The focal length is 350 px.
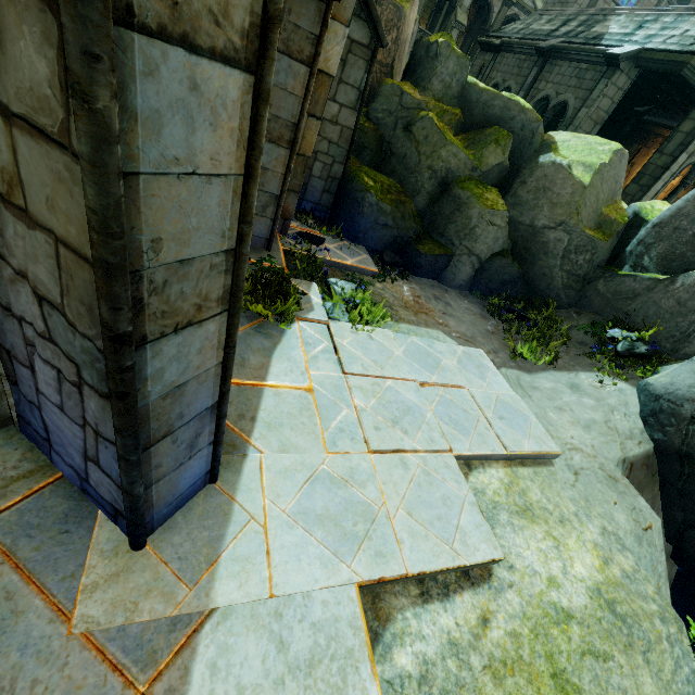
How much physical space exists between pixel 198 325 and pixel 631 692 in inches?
192

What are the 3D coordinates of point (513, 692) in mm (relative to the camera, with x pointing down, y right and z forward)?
(2723, 1308, 2744)

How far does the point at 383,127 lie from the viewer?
30.0ft

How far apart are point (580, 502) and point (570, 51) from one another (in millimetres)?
16918

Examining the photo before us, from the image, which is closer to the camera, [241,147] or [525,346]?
[241,147]

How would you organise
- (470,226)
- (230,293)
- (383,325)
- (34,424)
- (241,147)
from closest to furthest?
1. (241,147)
2. (230,293)
3. (34,424)
4. (383,325)
5. (470,226)

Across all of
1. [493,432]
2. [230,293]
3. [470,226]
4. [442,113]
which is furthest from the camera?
[442,113]

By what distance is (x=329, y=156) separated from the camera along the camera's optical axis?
7.96 metres

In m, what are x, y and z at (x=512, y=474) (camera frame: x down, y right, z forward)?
(1.69, 2.20, 4.64)

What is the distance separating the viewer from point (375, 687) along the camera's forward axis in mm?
2271

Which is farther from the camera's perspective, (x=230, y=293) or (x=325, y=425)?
(x=325, y=425)

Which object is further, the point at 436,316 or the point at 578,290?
the point at 578,290

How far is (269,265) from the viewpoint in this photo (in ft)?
19.3

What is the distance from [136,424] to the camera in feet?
5.49

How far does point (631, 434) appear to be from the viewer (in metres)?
5.95

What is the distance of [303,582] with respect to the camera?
2.56 m

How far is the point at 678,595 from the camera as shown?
6758mm

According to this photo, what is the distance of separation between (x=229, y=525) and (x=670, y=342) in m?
8.49

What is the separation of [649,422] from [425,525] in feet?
17.0

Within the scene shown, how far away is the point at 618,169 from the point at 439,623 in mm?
11111

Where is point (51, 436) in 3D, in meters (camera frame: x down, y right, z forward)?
(0.59, -1.97, 2.31)

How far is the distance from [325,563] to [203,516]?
1.00 meters

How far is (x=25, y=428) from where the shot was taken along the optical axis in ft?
8.20
